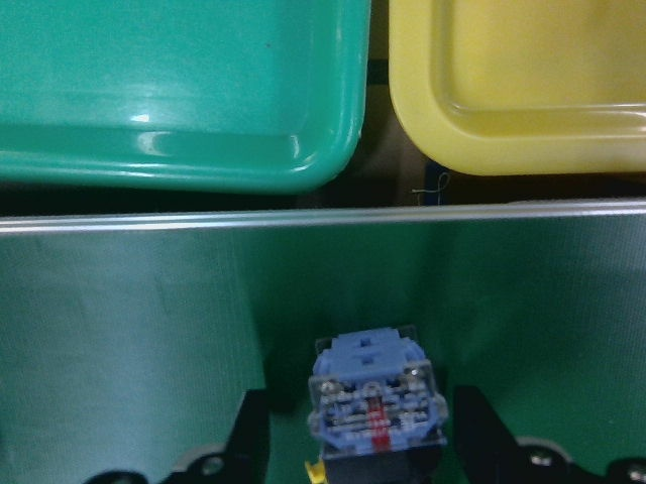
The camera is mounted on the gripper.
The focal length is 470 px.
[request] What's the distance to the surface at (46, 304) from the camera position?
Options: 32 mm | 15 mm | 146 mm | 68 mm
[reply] 146 mm
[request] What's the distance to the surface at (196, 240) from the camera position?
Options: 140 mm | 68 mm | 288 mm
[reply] 140 mm
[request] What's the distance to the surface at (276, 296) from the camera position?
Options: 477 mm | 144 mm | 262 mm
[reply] 144 mm
